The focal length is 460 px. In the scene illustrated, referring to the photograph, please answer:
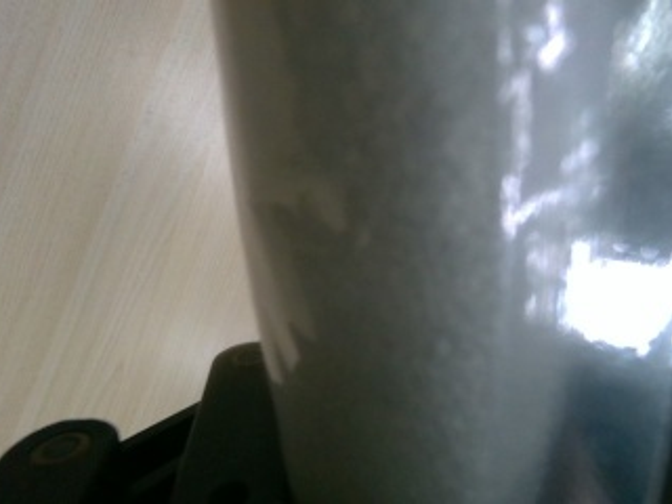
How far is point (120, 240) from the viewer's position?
26.1 cm

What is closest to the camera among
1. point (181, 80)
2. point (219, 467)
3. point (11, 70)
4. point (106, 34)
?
point (219, 467)

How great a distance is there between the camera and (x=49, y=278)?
0.740 feet

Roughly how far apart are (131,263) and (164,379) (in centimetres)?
14.6

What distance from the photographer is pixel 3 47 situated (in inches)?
6.54

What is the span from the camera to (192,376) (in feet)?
1.422

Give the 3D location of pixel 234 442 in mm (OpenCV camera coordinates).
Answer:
(-13, 25, 62)

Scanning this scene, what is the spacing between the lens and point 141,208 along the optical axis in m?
0.267

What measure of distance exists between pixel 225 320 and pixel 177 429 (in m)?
0.389

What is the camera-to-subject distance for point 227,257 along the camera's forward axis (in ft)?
1.308

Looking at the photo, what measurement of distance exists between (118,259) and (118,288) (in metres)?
0.021

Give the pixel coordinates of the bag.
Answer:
(460, 261)

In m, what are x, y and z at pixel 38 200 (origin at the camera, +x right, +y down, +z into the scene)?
(-0.124, -0.022, 0.204)

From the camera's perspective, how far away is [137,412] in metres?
0.365

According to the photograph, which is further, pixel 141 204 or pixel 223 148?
pixel 223 148

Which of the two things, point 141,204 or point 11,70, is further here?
point 141,204

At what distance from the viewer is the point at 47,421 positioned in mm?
267

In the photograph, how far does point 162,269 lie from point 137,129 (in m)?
0.105
